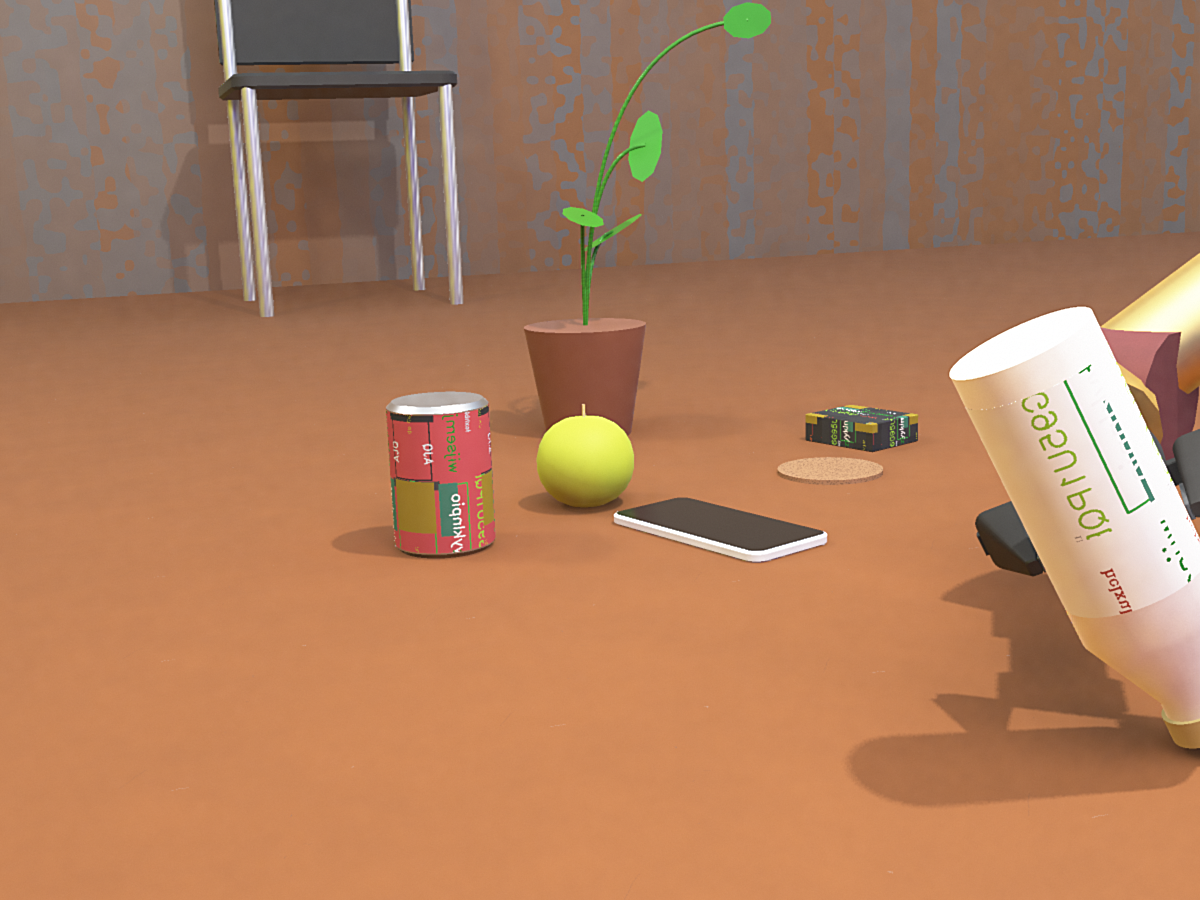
Question: How far would I have to move to get from the box at x=862, y=428 to the coaster at x=830, y=471 in a straight line in cm? Answer in JSON.
Answer: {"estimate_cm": 11.1}

Question: Can you tell if the coaster at x=830, y=471 is more than 180 centimeters away from the camera? Answer in JSON.
Answer: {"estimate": false}

Question: Judging from the image, how far is the surface at x=166, y=547 from the surface at x=1014, y=469 in cm? Answer in JSON.
Answer: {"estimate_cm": 67.9}

Question: From where the camera stands, is the surface at x=383, y=480 or the can at x=441, y=474 closer? Answer in JSON.
Answer: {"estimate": "can at x=441, y=474"}

Question: How do the box at x=862, y=428 and the phone at x=721, y=529 compare, which is closer to the camera? Answer in JSON.
Answer: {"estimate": "phone"}

